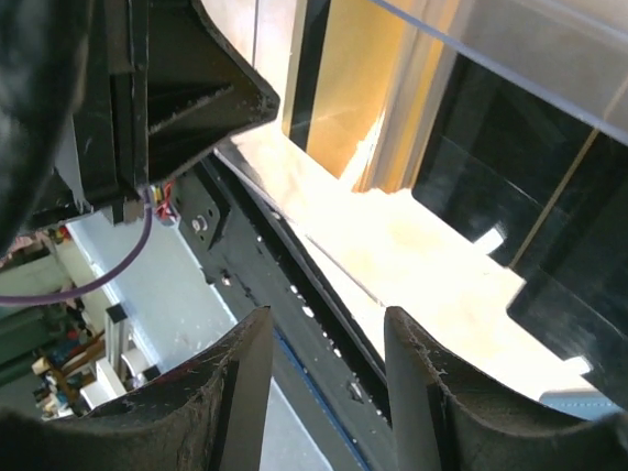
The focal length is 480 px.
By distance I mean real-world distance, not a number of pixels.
distance from the spot at pixel [572, 48] to the spot at pixel [263, 371] is roughly 0.133 m
Weighing the spot at pixel [263, 371] against the spot at pixel [223, 233] for camera distance, the nearer is the spot at pixel [263, 371].
From the spot at pixel [223, 233] to the spot at pixel [303, 289] it is 0.093 m.
The distance from the camera to the spot at pixel [379, 455] comes out to 0.336 m.
As the crow flies, the spot at pixel [368, 335] to the spot at pixel [417, 65] is 0.171 m.
Between the spot at pixel [303, 289] and the spot at pixel [417, 65], the greater distance from the camera belongs to the spot at pixel [303, 289].
The image puts the spot at pixel [368, 335] at a depth of 0.292 m.
